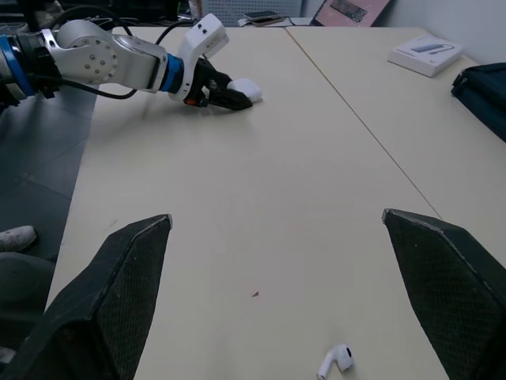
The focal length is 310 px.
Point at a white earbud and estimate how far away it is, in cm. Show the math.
Location: (340, 354)
Endpoints: (320, 367), (351, 353)
Apparent size = sqrt((351 - 320)^2 + (367 - 353)^2) = 34 px
True size: about 2.7 cm
Distance from the camera = focal length * true size / apparent size = 310 * 2.7 / 34 = 24.6 cm
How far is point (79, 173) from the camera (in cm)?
36.0
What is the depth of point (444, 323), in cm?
7.2
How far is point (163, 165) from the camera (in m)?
0.377
